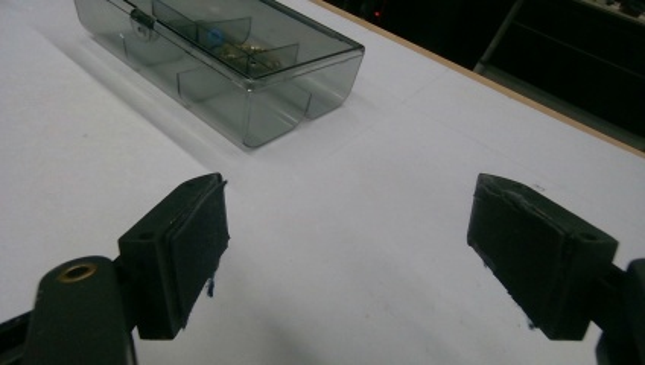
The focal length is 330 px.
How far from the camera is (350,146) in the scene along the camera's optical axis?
0.237 meters

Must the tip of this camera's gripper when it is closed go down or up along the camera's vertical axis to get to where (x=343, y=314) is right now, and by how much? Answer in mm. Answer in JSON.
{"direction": "down", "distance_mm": 51}

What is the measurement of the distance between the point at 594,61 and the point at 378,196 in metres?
1.549

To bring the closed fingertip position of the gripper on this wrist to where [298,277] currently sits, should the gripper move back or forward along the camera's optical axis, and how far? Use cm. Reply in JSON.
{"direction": "forward", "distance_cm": 3.9}

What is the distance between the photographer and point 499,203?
0.279 feet

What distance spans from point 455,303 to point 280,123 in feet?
0.473

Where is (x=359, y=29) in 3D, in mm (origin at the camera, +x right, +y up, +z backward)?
(51, 205, -442)

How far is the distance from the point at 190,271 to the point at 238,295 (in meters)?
0.069

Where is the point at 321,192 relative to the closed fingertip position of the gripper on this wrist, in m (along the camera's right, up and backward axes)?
(-0.009, 0.001, -0.083)

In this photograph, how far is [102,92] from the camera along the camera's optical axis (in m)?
0.214

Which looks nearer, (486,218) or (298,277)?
(486,218)

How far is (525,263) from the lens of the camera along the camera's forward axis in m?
0.077

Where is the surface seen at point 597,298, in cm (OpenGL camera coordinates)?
(5.5, -2.3, -6.6)

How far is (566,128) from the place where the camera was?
1.190ft

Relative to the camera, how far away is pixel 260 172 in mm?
195

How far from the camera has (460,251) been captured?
188 millimetres

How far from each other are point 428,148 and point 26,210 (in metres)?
0.247

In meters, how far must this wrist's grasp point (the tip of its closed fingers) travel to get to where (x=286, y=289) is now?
0.058

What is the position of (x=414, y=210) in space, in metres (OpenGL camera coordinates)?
(0.057, -0.017, -0.205)

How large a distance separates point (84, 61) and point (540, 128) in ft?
1.371

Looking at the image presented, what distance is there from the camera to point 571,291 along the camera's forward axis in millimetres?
67

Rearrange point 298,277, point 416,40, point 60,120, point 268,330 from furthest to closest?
point 416,40
point 60,120
point 298,277
point 268,330

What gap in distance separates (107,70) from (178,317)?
0.758 feet

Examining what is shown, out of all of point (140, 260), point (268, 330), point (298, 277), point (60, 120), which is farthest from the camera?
point (60, 120)

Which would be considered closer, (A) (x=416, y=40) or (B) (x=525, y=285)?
(B) (x=525, y=285)

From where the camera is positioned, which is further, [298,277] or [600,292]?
[298,277]

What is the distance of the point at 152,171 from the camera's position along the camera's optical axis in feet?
0.577
